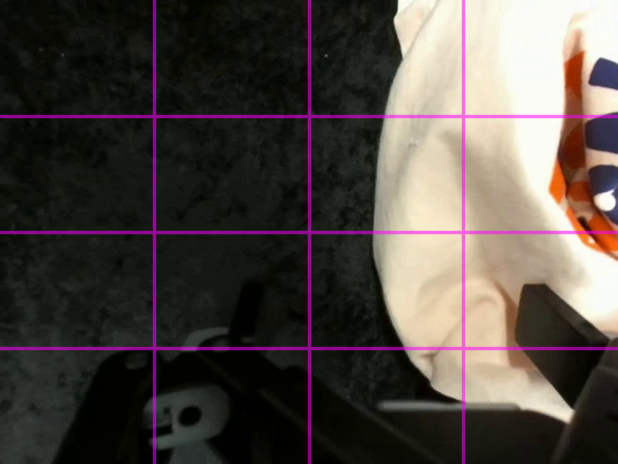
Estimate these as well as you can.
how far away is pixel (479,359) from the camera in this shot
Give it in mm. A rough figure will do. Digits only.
165
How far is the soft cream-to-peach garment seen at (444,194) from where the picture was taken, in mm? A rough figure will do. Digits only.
166
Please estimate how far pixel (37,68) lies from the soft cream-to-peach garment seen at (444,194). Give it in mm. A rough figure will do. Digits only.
168
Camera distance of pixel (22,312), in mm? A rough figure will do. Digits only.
192
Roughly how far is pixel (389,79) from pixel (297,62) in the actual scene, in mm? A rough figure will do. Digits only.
43
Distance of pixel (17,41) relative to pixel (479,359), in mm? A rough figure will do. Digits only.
217
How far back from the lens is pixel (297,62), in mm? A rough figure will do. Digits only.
209
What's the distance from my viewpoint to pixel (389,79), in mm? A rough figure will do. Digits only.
216
